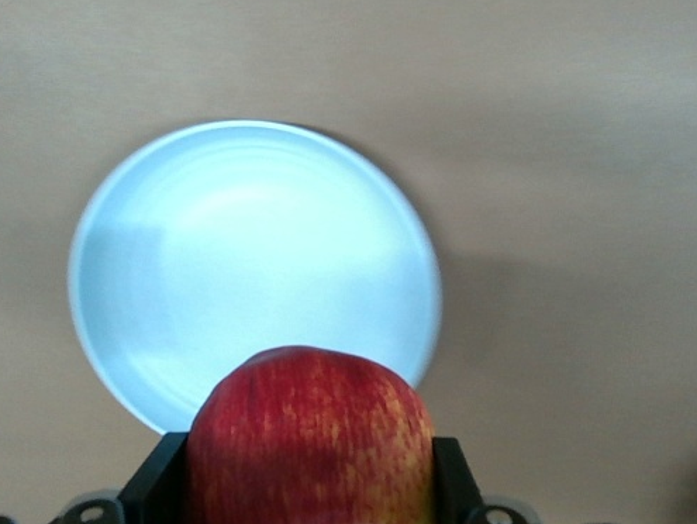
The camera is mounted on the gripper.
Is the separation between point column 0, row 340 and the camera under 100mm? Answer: no
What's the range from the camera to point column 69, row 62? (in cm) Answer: 28.7cm
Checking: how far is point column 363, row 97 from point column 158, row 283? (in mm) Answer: 157mm
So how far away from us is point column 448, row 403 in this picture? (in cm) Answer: 34.4cm
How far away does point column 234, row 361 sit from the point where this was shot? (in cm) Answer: 32.8cm
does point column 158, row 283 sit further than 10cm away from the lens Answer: yes
